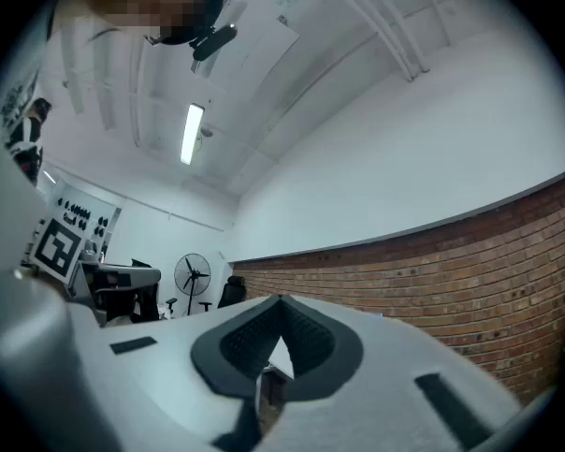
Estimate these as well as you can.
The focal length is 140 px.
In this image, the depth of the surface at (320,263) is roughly 4.0 ft.
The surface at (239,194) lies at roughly 11.3 ft from the camera.
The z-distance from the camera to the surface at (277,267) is 5.6 ft.
